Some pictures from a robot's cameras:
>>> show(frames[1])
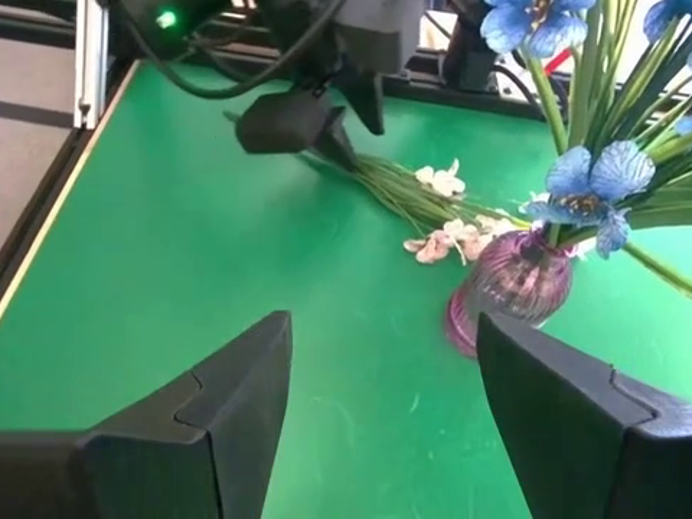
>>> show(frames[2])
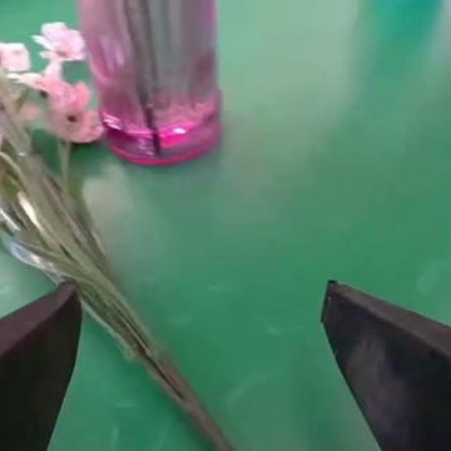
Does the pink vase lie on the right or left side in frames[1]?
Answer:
right
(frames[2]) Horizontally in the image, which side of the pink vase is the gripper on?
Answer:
right
